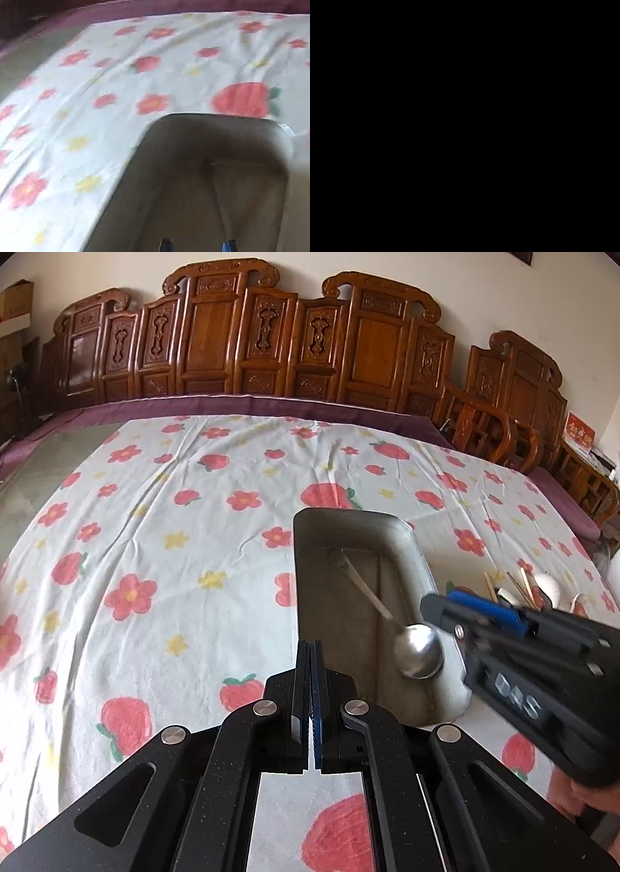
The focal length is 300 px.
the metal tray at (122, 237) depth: 8 inches.
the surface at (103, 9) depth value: 50 inches.
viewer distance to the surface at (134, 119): 14 inches.
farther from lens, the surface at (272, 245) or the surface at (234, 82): The surface at (234, 82).
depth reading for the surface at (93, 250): 7 inches.
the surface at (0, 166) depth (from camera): 15 inches.
